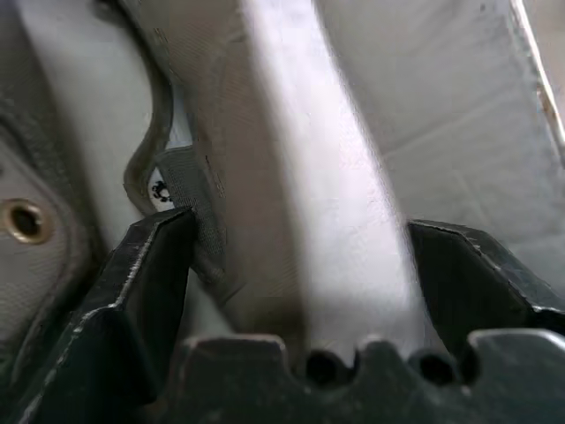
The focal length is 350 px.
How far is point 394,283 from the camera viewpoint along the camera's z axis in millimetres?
81

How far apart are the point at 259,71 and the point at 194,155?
0.041m

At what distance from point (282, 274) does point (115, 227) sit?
58 mm

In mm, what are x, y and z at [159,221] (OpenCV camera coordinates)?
(-28, 2, 82)

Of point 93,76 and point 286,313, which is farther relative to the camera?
point 93,76

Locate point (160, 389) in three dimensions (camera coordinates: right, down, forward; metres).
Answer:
(-0.022, 0.034, 0.065)

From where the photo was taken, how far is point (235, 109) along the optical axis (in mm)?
82

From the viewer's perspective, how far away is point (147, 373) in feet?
0.211

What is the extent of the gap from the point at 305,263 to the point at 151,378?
0.119 feet

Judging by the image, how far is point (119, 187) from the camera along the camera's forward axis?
0.360 ft

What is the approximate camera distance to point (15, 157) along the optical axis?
0.247ft

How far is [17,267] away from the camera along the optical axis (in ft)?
0.216

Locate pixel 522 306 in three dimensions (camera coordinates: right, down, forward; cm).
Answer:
(4.3, 1.7, 6.1)

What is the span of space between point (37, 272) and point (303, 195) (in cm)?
5.6

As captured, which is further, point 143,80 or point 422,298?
point 143,80

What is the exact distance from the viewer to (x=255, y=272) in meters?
0.084

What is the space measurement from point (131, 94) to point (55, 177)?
0.148 feet

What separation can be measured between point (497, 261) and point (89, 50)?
137 millimetres

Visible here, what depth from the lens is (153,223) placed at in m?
0.080

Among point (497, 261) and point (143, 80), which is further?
point (143, 80)

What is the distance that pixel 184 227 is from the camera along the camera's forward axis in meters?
0.091
